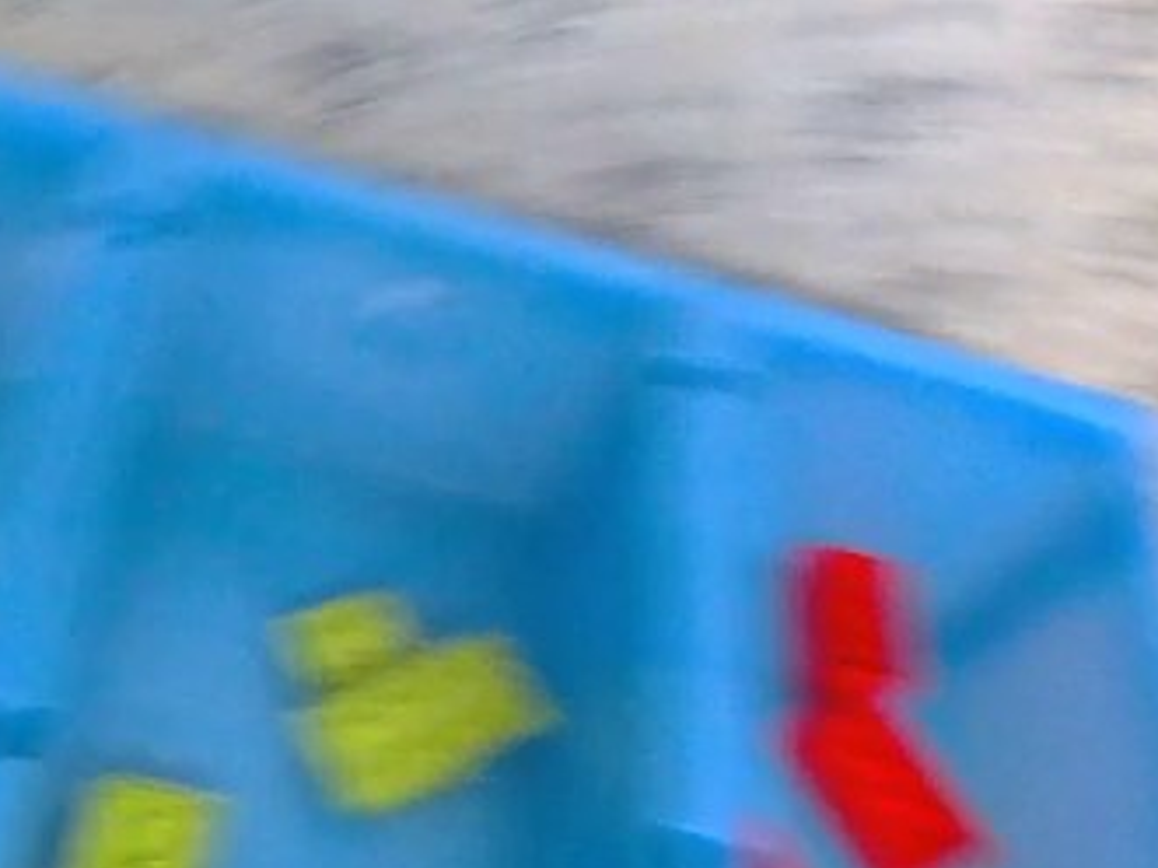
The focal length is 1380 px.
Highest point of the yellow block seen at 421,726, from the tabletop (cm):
2.6
